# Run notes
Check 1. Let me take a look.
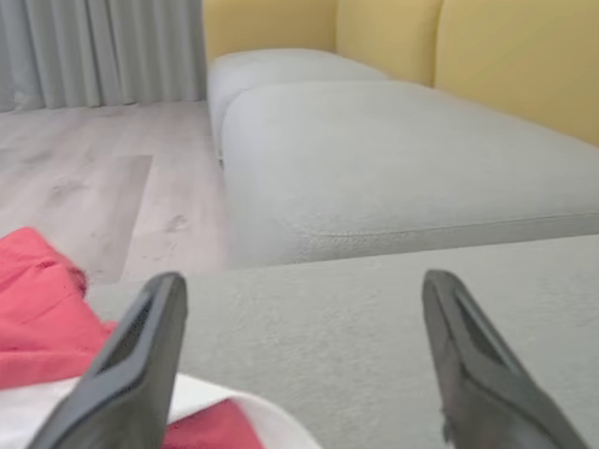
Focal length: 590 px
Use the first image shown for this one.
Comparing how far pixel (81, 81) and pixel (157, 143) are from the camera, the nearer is pixel (157, 143).
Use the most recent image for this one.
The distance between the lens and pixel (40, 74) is 3.45m.
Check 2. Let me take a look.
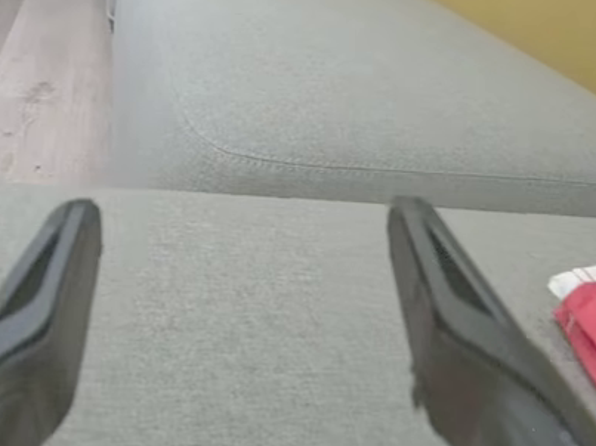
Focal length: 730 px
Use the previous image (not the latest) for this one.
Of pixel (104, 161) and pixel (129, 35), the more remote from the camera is pixel (129, 35).
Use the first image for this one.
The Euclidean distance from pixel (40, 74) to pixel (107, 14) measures 0.53m.
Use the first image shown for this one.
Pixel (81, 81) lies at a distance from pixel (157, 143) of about 1.29m.
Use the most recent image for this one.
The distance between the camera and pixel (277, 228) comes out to 0.39m.
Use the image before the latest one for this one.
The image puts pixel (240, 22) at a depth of 2.76m.
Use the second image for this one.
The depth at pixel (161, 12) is 0.92m.
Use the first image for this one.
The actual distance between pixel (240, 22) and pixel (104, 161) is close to 0.97m.
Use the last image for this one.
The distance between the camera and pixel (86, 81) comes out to 1.57m.
